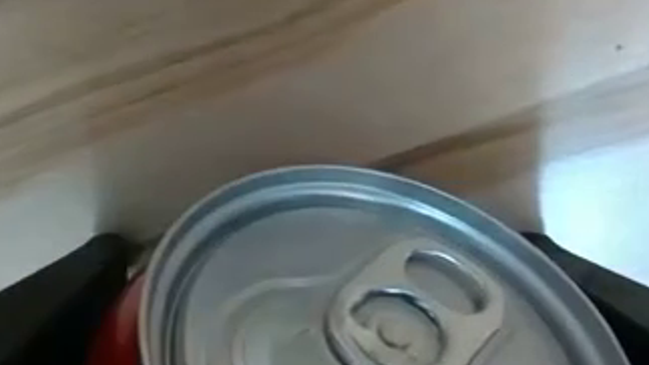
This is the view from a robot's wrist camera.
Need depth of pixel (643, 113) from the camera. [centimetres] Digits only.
8.2
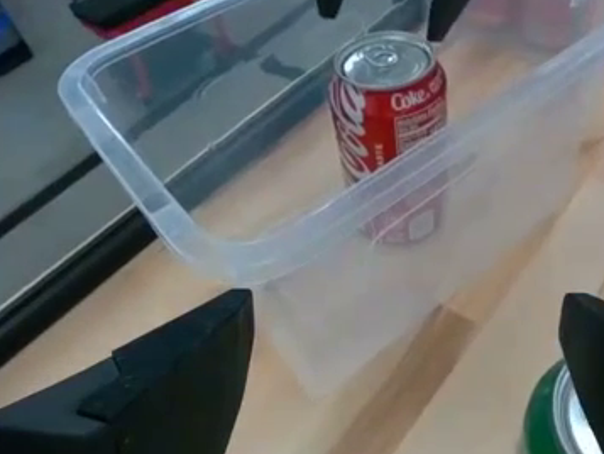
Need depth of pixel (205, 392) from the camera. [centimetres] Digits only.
8.4
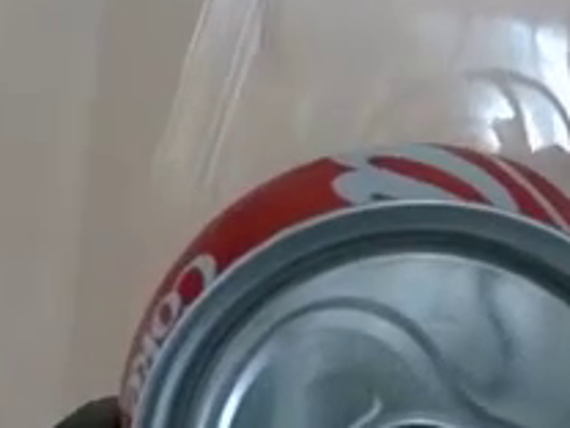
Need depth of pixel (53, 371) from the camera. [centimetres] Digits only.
21.0
